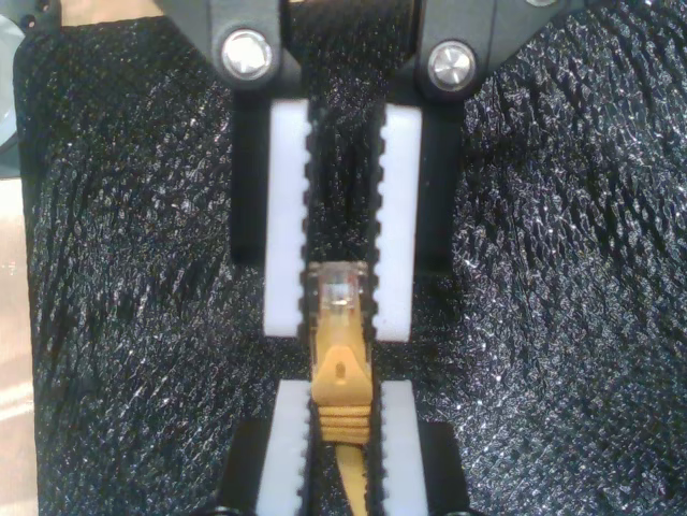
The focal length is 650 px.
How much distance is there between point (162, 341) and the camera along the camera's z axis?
39.9 cm

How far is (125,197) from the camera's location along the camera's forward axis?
0.404m

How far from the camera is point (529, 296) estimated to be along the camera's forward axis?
383 mm

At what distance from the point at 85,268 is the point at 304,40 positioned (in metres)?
0.194

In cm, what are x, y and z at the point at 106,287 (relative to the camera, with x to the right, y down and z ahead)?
(-15.0, 2.0, 40.4)

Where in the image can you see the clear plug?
[341, 288]

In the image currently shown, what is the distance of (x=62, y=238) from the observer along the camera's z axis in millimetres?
408

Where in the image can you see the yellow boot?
(341, 371)

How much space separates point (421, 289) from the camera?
38.8 centimetres

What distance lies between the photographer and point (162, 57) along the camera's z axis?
1.326 ft

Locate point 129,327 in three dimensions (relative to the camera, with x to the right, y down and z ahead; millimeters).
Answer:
(-136, 44, 402)

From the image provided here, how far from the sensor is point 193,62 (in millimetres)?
402

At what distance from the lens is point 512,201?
1.269 feet

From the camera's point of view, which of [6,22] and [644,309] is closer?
[644,309]

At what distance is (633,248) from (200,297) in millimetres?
257

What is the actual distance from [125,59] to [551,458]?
1.141 feet

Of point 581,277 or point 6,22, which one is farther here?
point 6,22

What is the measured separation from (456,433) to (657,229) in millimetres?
164
